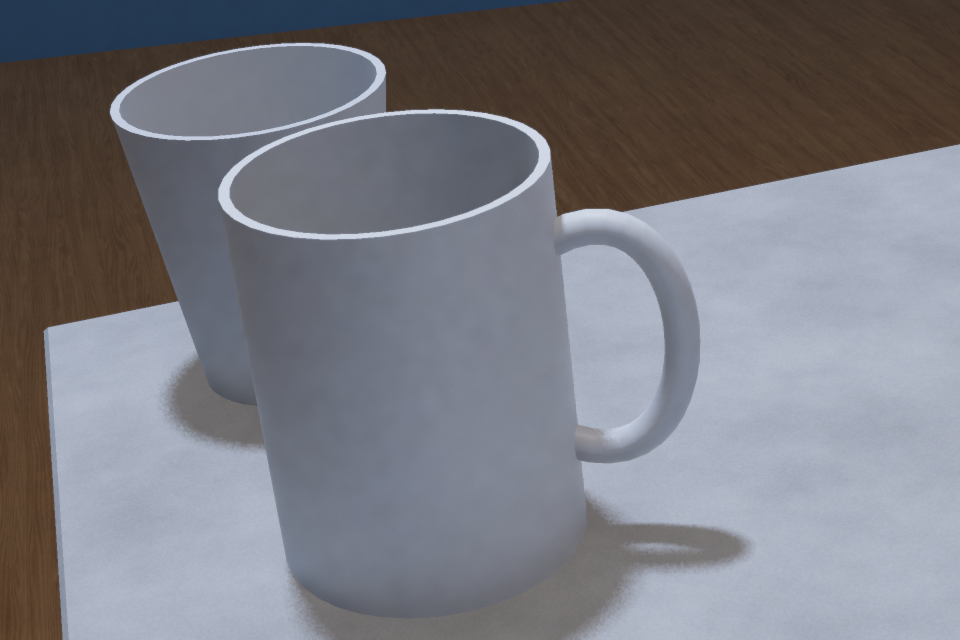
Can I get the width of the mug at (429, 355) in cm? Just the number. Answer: 12.3
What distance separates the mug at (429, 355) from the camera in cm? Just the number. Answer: 47.3
